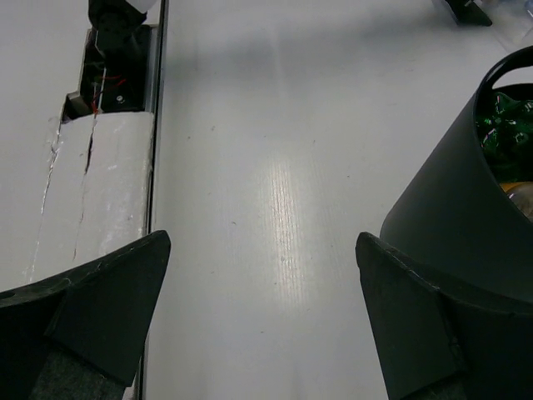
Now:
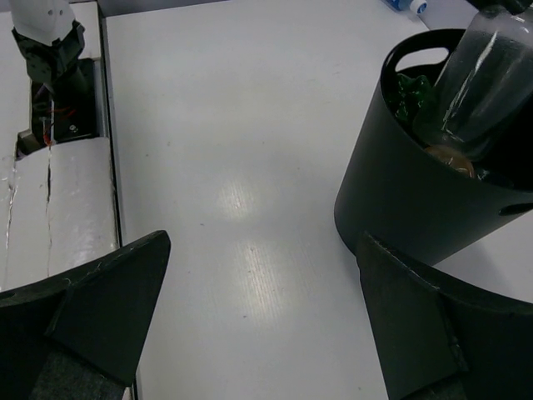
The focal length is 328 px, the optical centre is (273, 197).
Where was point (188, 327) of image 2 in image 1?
[203, 331]
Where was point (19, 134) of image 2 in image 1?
[68, 95]
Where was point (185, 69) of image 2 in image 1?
[243, 47]
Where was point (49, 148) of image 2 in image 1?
[94, 117]
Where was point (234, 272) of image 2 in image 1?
[259, 282]
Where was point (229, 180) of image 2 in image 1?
[270, 178]
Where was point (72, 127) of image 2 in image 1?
[119, 97]
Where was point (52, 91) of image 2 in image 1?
[103, 56]
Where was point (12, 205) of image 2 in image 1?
[52, 169]
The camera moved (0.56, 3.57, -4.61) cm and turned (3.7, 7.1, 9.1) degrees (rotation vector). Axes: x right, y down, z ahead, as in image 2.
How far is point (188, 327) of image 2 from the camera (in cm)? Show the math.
Match in image 1: (203, 331)
Lens distortion: small
With the camera's turn undone = (203, 331) rotated by (-3.7, -7.1, -9.1) degrees = (182, 375)
Parallax in y = 375 - 327 = 48 px
Pixels from centre = 375 - 197 = 178 px
Depth = (focal length * move down - pixels from centre * move ahead) / parallax = (328 * 3.57 - 178 * (-4.61)) / 48 = (1170.96 - (-820.58)) / 48 = 1991.54 / 48 = 41.5 cm
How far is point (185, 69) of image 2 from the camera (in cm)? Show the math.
Match in image 1: (243, 47)
Lens distortion: small
With the camera's turn undone = (243, 47) rotated by (-3.7, -7.1, -9.1) degrees = (181, 78)
Parallax in y = 78 - 69 = 9 px, too small to triangulate
Depth by eye ~ 64.3 cm
